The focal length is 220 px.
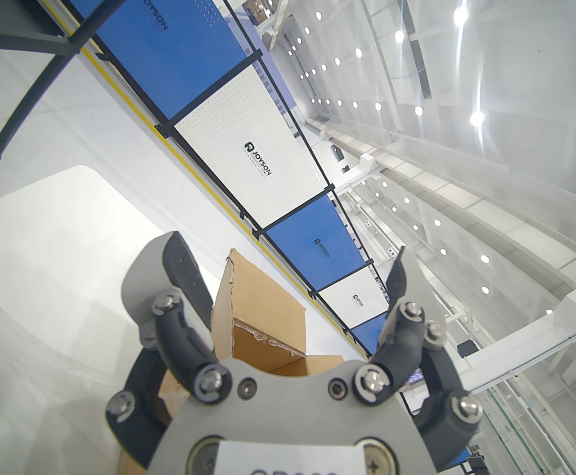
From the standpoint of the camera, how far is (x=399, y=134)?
21.316ft

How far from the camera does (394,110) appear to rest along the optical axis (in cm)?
602.0

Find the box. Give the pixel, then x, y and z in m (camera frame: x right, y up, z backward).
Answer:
(265, 315), at (-0.058, -0.159, -0.438)

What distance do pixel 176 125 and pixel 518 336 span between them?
736.6 cm

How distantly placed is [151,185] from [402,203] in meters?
7.470

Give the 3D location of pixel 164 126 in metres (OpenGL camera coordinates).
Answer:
(-1.259, 1.080, -2.017)

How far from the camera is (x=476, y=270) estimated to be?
5962mm

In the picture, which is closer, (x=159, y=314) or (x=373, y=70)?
(x=159, y=314)

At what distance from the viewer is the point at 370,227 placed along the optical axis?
7.201m

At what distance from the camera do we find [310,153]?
2354 mm

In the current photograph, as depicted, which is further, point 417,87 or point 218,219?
point 417,87

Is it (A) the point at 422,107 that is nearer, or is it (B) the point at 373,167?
(A) the point at 422,107

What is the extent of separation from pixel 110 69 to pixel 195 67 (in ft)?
2.471

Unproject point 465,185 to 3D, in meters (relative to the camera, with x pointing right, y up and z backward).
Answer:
(4.495, 1.368, -5.474)

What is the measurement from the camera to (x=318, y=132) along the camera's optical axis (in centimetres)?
738.2

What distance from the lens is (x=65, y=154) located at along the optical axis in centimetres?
102.5

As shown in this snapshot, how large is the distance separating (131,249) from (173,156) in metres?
1.914

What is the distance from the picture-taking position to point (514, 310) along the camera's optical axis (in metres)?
5.308
